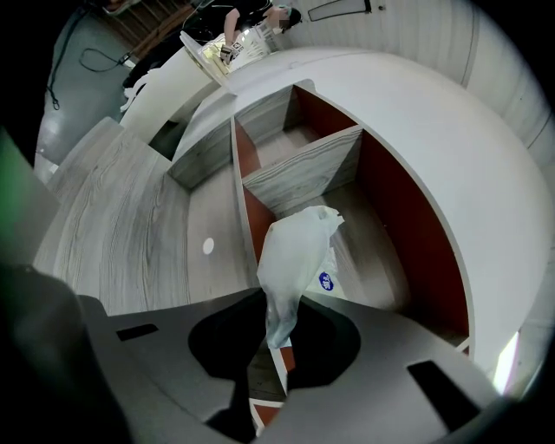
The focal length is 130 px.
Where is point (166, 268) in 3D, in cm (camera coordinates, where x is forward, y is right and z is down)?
(30.9, -33.2, 14.0)

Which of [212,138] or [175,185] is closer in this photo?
[212,138]

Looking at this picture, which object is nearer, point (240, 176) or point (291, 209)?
point (240, 176)

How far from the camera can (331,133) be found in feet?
0.849

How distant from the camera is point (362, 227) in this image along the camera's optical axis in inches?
8.89

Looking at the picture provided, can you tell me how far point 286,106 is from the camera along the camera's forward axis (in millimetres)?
336

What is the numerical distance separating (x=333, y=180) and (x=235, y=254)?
11.25 inches

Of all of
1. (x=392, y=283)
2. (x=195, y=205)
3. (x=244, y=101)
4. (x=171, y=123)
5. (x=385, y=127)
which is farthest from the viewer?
(x=171, y=123)

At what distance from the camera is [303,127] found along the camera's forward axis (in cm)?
38.1

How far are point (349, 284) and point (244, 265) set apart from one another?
0.230m

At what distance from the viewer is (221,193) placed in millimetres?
421

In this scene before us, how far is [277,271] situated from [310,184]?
0.188m

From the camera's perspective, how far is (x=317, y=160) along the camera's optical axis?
0.189 m

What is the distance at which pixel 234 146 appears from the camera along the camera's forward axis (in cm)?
24.7

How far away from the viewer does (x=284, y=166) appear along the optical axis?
18.5cm

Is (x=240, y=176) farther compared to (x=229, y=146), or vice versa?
(x=229, y=146)

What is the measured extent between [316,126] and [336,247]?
1.124ft

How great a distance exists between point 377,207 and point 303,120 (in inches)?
15.25

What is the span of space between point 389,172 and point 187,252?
1.830 ft

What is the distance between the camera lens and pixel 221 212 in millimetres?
390

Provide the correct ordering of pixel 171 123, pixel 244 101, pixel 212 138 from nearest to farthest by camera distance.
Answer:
pixel 212 138 → pixel 244 101 → pixel 171 123

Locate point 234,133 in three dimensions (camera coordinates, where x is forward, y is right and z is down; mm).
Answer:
(271, -105, -209)

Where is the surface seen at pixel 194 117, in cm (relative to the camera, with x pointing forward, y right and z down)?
(109.9, -94.8, -117.8)
